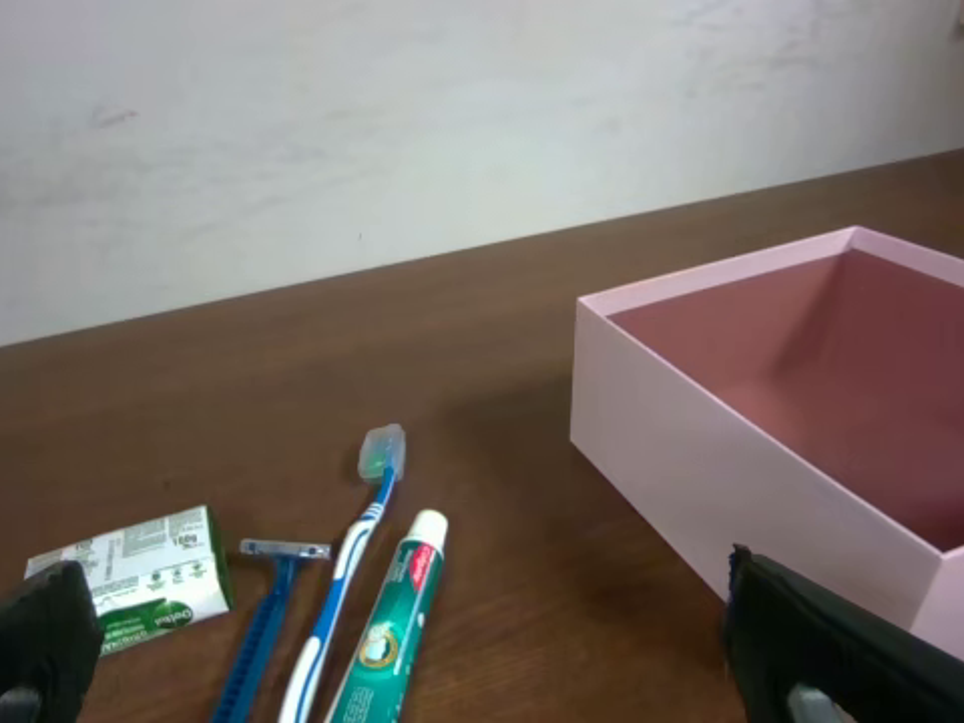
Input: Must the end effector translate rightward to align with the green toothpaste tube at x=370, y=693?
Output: no
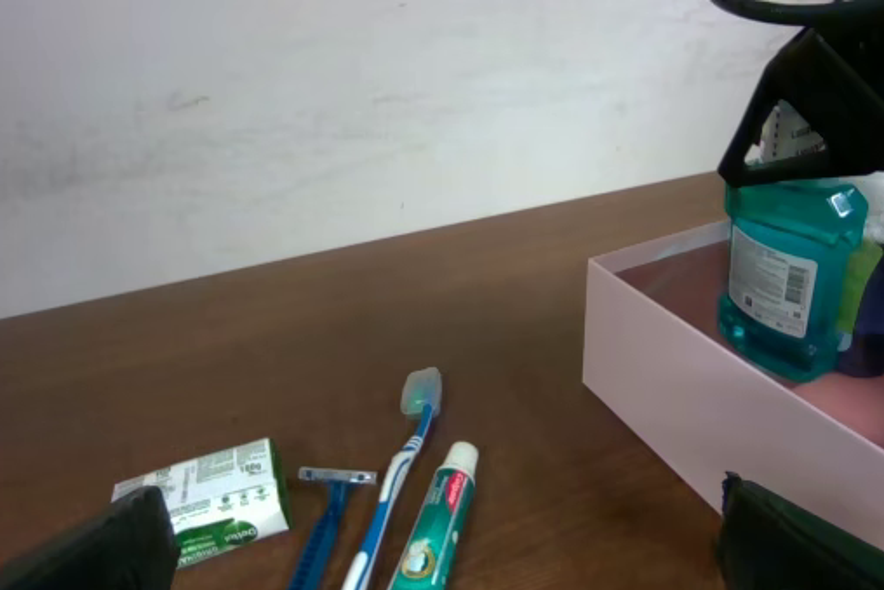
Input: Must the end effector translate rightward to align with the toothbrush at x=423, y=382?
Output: no
